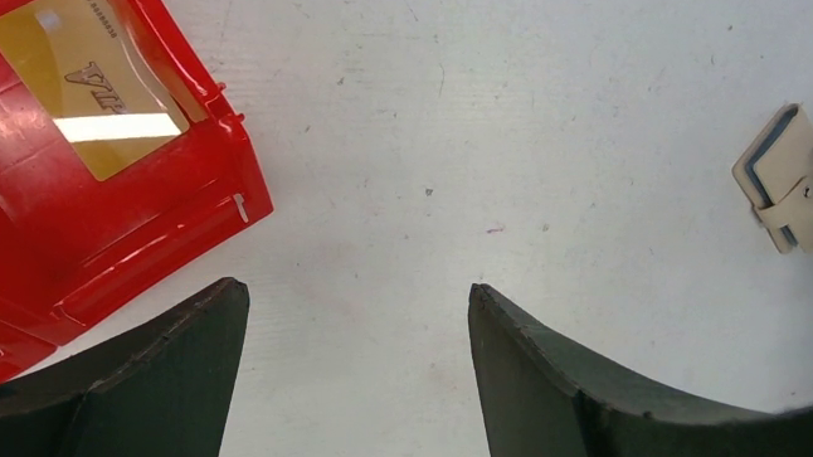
**To back off from the gold card located at (63, 42), should the gripper head left or right in the camera's view?**
right

**If only the gold card located at (63, 42) can be moved, which way, right or left, should it go in the camera image to line up with the gripper?**
right

